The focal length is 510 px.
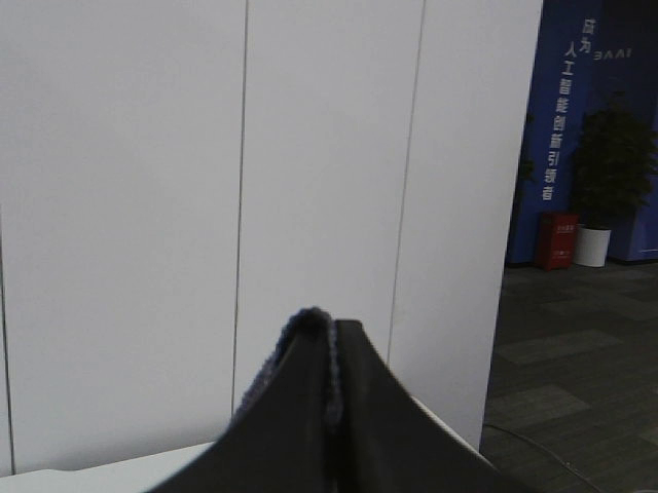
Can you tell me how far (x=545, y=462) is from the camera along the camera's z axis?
2.12 metres

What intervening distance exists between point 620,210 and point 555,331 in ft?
7.04

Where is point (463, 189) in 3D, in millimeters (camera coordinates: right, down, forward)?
(342, -87, 1275)

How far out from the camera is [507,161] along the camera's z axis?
1324 millimetres

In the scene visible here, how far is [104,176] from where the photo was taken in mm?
896

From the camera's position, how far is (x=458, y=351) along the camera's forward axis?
1411 mm

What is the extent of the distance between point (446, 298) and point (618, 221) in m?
4.70

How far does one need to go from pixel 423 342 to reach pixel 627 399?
1.95 meters

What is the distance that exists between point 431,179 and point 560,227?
4.08 metres

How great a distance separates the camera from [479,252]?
1.36m

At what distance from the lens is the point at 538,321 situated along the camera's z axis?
3649mm

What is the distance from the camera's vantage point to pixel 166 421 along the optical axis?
1048 millimetres

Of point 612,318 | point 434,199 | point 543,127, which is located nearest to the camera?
point 434,199

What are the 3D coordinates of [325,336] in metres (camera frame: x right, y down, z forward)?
(0.000, 0.024, 0.106)

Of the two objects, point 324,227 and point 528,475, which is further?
point 528,475

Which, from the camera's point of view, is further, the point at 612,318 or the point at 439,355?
the point at 612,318

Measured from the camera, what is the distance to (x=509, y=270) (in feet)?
16.15
